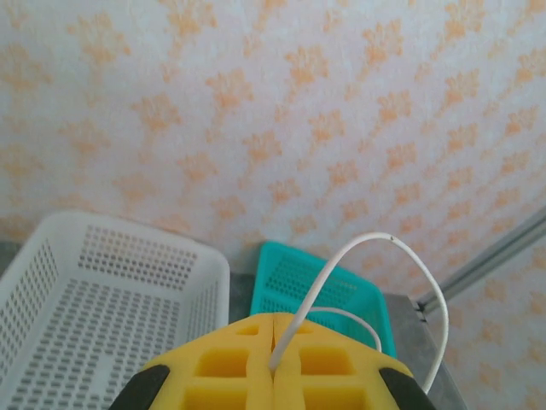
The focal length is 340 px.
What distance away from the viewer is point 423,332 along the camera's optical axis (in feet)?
2.599

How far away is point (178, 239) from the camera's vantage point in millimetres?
515

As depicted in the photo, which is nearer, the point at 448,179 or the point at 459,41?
the point at 459,41

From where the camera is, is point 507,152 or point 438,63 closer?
point 438,63

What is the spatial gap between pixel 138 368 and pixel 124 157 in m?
0.287

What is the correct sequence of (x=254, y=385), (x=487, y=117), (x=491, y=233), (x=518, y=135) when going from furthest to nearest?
(x=491, y=233), (x=518, y=135), (x=487, y=117), (x=254, y=385)

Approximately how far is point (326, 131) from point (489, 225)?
476mm

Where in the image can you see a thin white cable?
(325,272)

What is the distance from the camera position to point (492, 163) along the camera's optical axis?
1.858 ft

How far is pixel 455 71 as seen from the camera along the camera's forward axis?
0.431 metres

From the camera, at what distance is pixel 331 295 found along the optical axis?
0.670 m

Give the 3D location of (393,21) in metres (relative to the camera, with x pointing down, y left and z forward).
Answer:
(-0.206, -0.140, 0.373)

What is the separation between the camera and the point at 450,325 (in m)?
0.839

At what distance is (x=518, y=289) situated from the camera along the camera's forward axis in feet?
2.367

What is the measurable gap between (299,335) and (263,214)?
1.587 feet

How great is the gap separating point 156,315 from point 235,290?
15.8cm

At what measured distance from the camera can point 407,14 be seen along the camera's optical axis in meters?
0.370

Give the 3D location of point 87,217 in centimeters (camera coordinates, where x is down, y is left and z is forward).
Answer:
(1.6, 25.7, 47.2)
